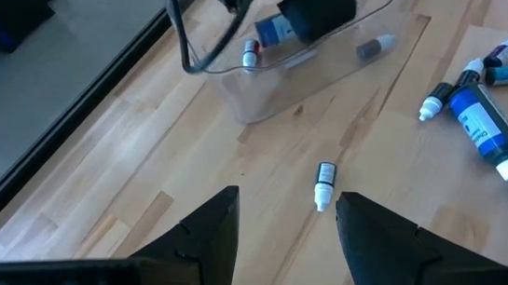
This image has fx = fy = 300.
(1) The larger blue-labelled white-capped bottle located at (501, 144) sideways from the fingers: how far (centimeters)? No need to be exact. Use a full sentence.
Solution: The arm's lateral step to align the jaws with the larger blue-labelled white-capped bottle located at (501, 144) is 20 centimeters to the right.
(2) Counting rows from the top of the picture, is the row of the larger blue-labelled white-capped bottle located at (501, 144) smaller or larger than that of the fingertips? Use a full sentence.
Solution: The row number is smaller for the larger blue-labelled white-capped bottle located at (501, 144).
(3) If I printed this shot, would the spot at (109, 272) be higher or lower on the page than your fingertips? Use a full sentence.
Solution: In the shot, the spot at (109, 272) appears lower than the fingertips.
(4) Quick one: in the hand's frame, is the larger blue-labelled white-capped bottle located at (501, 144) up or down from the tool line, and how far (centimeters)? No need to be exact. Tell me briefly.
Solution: Move 3 centimeters down.
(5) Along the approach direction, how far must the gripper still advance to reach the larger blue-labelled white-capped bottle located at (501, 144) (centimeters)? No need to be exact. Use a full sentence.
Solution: The larger blue-labelled white-capped bottle located at (501, 144) lies ahead of the gripper tips, along the gripper axis, by 15 centimeters.
